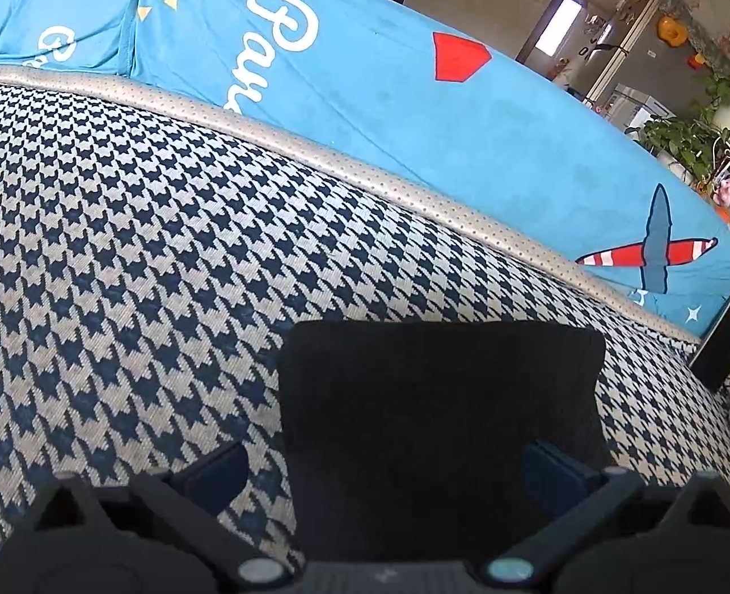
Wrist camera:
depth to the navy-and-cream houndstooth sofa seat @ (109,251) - 23 cm.
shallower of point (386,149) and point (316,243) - Point (316,243).
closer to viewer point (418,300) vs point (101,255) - Point (101,255).
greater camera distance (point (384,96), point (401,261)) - Point (384,96).
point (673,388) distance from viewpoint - 36 cm.
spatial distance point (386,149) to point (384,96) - 5 cm.
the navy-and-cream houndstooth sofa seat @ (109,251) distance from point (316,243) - 14 cm.
